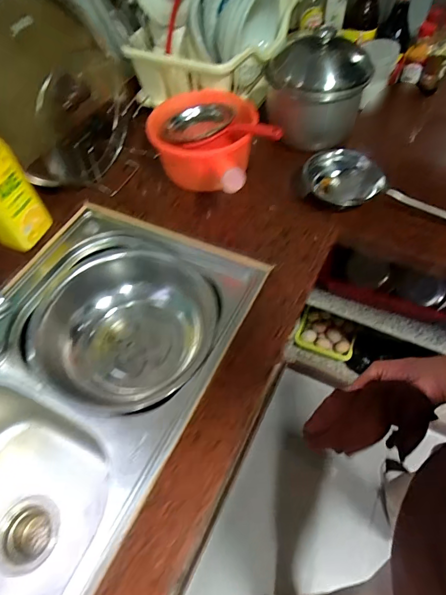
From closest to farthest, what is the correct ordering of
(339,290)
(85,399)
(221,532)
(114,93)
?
(85,399) → (114,93) → (339,290) → (221,532)

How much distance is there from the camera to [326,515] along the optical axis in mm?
1198

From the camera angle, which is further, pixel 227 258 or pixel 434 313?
pixel 434 313

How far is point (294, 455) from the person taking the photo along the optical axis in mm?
1325

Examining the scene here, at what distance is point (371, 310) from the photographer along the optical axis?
1047 millimetres

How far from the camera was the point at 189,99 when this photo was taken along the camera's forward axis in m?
0.836

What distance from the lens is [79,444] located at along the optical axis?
28.38 inches

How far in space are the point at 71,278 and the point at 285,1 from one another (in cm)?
77.6

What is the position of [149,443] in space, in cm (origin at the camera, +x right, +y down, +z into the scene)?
(-10.8, 21.5, 55.4)

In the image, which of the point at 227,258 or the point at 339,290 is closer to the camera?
the point at 227,258

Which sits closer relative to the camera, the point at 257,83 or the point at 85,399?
the point at 85,399

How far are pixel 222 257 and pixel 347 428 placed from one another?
401mm

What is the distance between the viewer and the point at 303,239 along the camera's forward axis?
70.4cm

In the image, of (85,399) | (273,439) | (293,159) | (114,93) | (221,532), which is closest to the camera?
(85,399)

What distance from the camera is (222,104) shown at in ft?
2.692

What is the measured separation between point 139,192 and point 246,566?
1.107m

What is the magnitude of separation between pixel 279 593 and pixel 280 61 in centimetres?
138.1

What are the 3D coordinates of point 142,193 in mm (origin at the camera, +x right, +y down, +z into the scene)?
(-181, -236, 852)

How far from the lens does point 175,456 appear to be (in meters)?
0.510

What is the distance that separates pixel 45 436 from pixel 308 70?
0.886 meters

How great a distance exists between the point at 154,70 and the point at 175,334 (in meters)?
0.647

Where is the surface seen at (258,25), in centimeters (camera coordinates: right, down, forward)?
(7.7, -58.7, 81.3)

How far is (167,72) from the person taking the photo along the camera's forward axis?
902 millimetres
